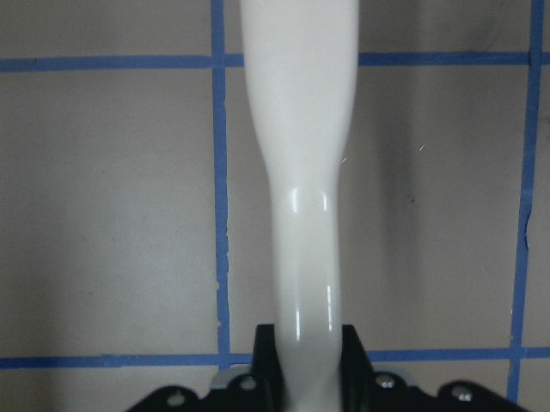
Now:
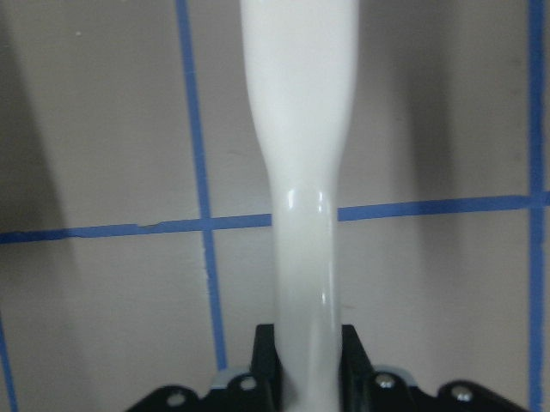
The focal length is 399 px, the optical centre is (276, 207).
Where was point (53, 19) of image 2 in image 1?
out of view
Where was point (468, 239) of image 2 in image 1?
[150, 99]
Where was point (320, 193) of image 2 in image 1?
moved
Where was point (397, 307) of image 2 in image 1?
[86, 166]
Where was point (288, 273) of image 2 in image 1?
moved
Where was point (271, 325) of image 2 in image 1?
on the gripper
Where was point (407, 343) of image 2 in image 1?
[96, 202]
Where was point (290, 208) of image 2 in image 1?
moved
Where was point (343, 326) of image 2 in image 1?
on the gripper
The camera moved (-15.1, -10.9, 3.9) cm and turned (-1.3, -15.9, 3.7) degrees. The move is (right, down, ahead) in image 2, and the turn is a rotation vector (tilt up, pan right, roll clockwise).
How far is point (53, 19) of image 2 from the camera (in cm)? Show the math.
Match in image 1: out of view, so can't triangulate
Depth: about 33.8 cm
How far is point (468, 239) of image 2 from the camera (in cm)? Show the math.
Match in image 1: (150, 99)
Lens distortion: small
Corrected for the turn = (150, 99) rotated by (1.3, 15.9, -3.7) degrees = (258, 99)
Parallax in x = 258 - 468 = -210 px
Pixels from centre = 258 - 276 = -18 px
Depth = (focal length * move right - pixels from centre * move ahead) / parallax = (399 * (-15.1) - (-18) * 3.9) / (-210) = (-6024.9 - (-70.2)) / (-210) = -5954.7 / (-210) = 28.4 cm
